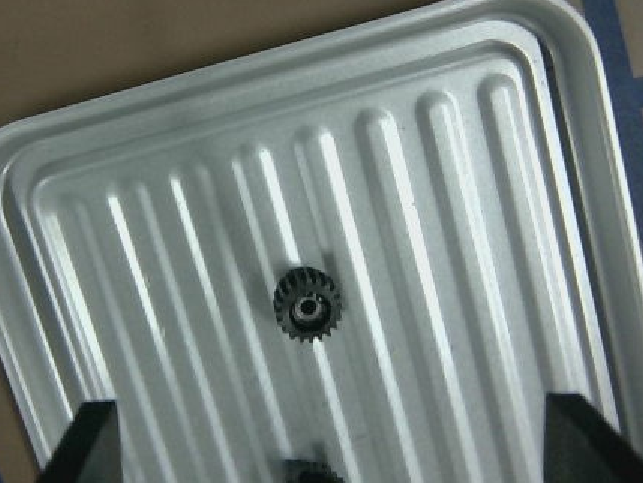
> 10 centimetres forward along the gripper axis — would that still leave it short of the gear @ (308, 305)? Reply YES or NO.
NO.
